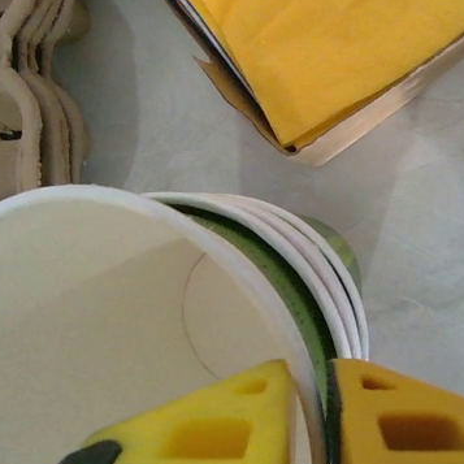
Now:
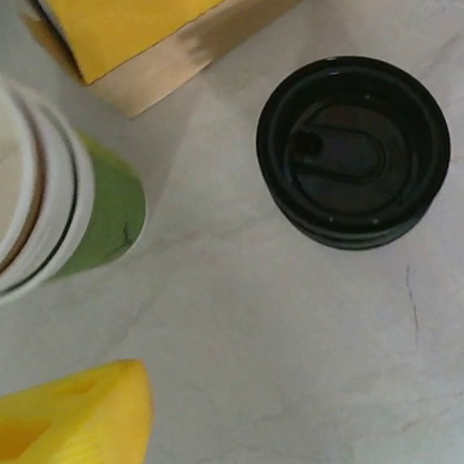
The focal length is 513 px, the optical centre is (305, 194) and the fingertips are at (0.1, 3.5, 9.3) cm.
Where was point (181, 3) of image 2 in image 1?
[400, 33]
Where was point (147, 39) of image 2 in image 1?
[359, 86]
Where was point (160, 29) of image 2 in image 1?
[375, 71]
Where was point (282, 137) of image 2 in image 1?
out of view
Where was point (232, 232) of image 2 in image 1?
[451, 301]
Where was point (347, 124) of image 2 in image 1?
out of view
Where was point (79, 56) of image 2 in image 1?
[267, 108]
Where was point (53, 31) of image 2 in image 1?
[232, 76]
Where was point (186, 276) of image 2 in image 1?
[396, 352]
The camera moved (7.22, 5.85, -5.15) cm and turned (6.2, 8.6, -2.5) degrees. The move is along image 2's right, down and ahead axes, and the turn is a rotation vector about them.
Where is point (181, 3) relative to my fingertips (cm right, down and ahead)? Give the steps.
Match in image 1: (400, 33)
Lens distortion: small
With the camera's turn undone = (400, 33) rotated by (-6.2, -8.6, 2.5) degrees = (326, 97)
Shift in x = 326 - 181 = 145 px
Pixels from centre = 326 - 305 = 21 px
Depth = (focal length * move right - pixels from centre * move ahead) / shift = (513 * 7.22 - 21 * (-5.15)) / 145 = (3703.86 - (-108.15)) / 145 = 3812.01 / 145 = 26.3 cm
Right of the camera = (x - centre x) * depth / focal length = (181 - 305) * 26.3 / 513 = -6.4 cm
Down from the camera = (y - centre y) * depth / focal length = (3 - 194) * 26.3 / 513 = -9.8 cm
Offset = (right, down, depth) - fingertips = (-6.4, -9.8, 26.3) - (0.1, 3.5, 9.3) = (-6.5, -13.3, 17.0) cm
Between the fingers? no
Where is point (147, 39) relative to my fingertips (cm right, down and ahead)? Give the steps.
Match in image 1: (359, 86)
Lens distortion: small
With the camera's turn undone = (359, 86) rotated by (-6.2, -8.6, 2.5) degrees = (285, 144)
Shift in x = 285 - 147 = 138 px
Pixels from centre = 285 - 305 = -20 px
Depth = (focal length * move right - pixels from centre * move ahead) / shift = (513 * 7.22 - (-20) * (-5.15)) / 138 = (3703.86 - 103) / 138 = 3600.86 / 138 = 26.1 cm
Right of the camera = (x - centre x) * depth / focal length = (147 - 305) * 26.1 / 513 = -8.0 cm
Down from the camera = (y - centre y) * depth / focal length = (39 - 194) * 26.1 / 513 = -7.9 cm
Offset = (right, down, depth) - fingertips = (-8.0, -7.9, 26.1) - (0.1, 3.5, 9.3) = (-8.1, -11.4, 16.8) cm
Between the fingers? no
